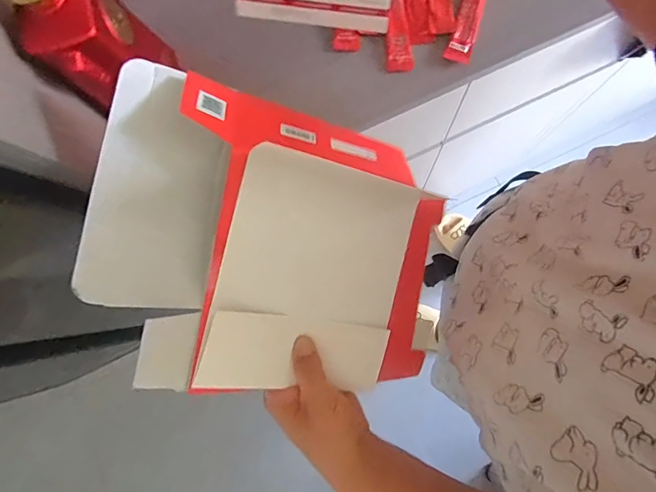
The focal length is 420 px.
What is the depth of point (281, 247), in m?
0.312
